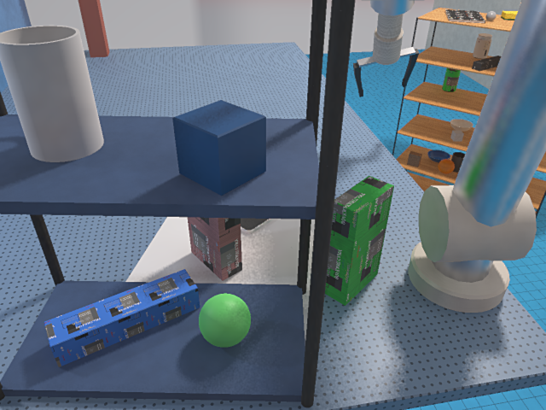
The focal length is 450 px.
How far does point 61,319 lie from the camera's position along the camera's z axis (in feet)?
1.854

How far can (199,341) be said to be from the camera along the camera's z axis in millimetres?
588

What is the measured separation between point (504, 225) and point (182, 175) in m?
0.434

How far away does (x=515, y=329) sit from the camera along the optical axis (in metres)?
0.629

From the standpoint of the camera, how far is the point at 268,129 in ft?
1.643

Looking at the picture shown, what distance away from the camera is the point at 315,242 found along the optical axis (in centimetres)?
39.0

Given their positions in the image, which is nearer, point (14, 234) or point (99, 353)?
point (99, 353)

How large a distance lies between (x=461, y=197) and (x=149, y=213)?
41.6 cm

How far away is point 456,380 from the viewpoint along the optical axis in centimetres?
56.0

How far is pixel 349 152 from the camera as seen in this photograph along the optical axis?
106.9 cm

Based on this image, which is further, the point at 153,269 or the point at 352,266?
the point at 153,269

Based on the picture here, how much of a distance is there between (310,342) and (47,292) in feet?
1.442

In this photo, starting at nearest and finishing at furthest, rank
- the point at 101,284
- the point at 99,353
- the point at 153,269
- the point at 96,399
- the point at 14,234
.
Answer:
the point at 96,399 → the point at 99,353 → the point at 101,284 → the point at 153,269 → the point at 14,234

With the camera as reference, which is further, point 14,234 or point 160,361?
point 14,234

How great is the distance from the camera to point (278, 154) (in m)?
0.452

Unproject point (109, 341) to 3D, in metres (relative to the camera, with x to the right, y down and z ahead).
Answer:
(-0.210, 0.175, 0.575)

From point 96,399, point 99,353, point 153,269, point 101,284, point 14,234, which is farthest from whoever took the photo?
point 14,234

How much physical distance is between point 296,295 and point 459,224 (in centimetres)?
24.7

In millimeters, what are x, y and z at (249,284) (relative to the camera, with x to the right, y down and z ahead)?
(-35, 120, 675)

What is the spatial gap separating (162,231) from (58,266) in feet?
0.623

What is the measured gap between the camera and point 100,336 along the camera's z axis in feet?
1.849

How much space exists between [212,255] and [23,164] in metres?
0.323

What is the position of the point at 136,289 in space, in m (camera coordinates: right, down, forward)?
(-0.186, 0.115, 0.610)
